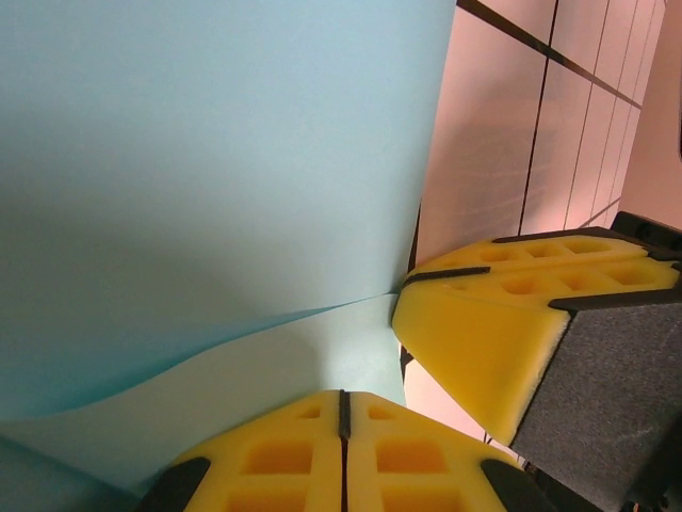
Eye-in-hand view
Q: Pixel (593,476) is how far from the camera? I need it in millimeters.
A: 97 millimeters
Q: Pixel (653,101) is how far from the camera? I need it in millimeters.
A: 504 millimeters
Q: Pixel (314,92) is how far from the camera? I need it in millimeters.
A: 75 millimeters
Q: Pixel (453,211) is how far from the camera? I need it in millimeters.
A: 133 millimeters
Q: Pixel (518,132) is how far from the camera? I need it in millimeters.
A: 164 millimeters
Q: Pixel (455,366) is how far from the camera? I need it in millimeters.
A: 101 millimeters
